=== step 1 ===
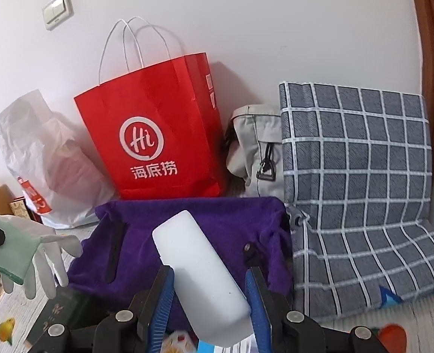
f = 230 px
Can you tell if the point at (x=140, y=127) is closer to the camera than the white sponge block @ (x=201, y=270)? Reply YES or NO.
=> NO
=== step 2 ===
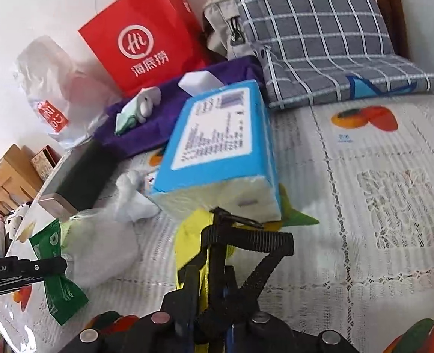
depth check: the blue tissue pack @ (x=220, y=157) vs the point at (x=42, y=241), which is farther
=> The point at (x=42, y=241)
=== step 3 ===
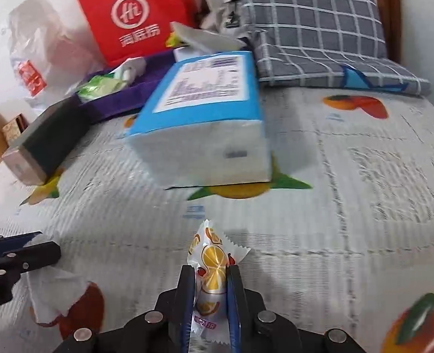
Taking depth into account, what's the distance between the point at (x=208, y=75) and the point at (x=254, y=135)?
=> Approximately 0.085 meters
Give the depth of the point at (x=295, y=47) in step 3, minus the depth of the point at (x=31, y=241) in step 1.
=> 0.167 meters
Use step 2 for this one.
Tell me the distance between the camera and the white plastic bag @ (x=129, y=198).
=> Approximately 0.262 meters
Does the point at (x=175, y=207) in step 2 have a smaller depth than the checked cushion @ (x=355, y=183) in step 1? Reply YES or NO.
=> YES
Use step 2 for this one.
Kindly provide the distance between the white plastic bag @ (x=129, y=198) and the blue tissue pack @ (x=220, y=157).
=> Approximately 0.149 meters
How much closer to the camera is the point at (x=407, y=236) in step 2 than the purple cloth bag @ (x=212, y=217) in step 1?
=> 0.278 meters
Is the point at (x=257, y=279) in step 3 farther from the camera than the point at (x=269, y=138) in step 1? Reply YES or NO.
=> NO
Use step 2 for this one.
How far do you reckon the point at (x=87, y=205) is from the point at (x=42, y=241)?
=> Approximately 0.096 meters
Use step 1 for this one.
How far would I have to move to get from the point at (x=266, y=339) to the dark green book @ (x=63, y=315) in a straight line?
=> Approximately 0.289 meters
